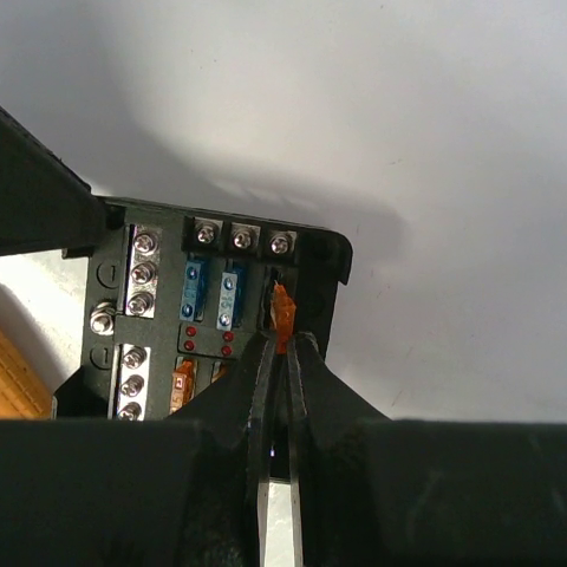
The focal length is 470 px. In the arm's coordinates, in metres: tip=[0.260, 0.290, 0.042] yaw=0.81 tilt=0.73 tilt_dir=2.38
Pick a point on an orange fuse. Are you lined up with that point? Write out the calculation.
Orange fuse: pixel (281, 310)
Spot straight below the gripper: (275, 320)
Error right in the picture ≈ 0.004 m
Error up in the picture ≈ 0.011 m
Picture right, in the arm's axes = (cos(yaw), sin(yaw)) = (cos(0.81), sin(0.81)) = (0.689, 0.724)
Picture up, in the arm's axes = (-sin(yaw), cos(yaw)) = (-0.724, 0.689)
Move = error right × picture right + error up × picture up = 0.004 × (0.689, 0.724) + 0.011 × (-0.724, 0.689) = (-0.005, 0.010) m
Goal = tip + move = (0.260, 0.290) + (-0.005, 0.010) = (0.255, 0.300) m
Length of the move = √((-0.005)² + 0.010²) = 0.011 m
Lined up (within 0.02 m)? 0.011 < 0.02, so yes
